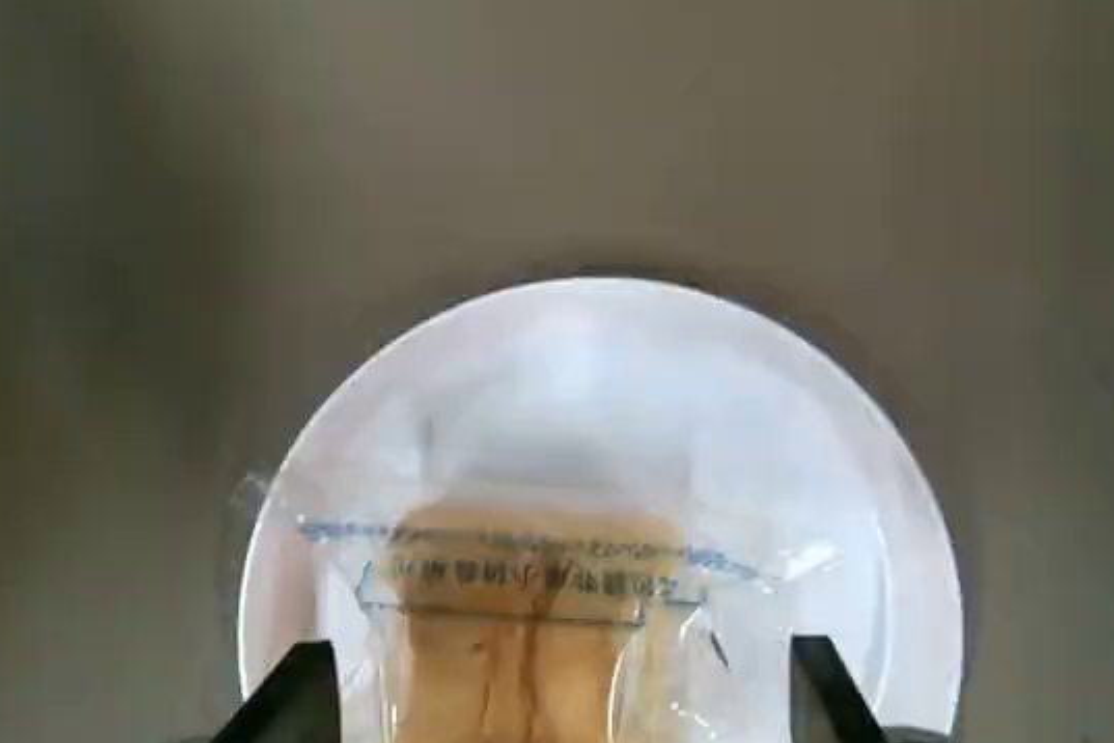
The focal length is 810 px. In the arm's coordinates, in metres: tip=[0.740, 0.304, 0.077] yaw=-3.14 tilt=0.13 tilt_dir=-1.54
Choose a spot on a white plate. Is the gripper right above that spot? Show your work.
White plate: at (567, 376)
Going straight down, the gripper lands at: (583, 578)
Gap right in the image ≈ -0.005 m
Gap up in the image ≈ 0.052 m
Image right, in the arm's axes = (cos(yaw), sin(yaw)) = (cos(-3.14), sin(-3.14)) = (-1.000, -0.002)
Image up, in the arm's axes = (-sin(yaw), cos(yaw)) = (0.002, -1.000)
Move = gap right * image right + gap up * image up = -0.005 * (-1.000, -0.002) + 0.052 * (0.002, -1.000) = (0.005, -0.052) m
Goal = tip + move = (0.740, 0.304) + (0.005, -0.052) = (0.745, 0.252) m
Length of the move = sqrt(0.005^2 + (-0.052)^2) = 0.052 m
Lined up (within 0.02 m)? 0.052 >= 0.02, so no
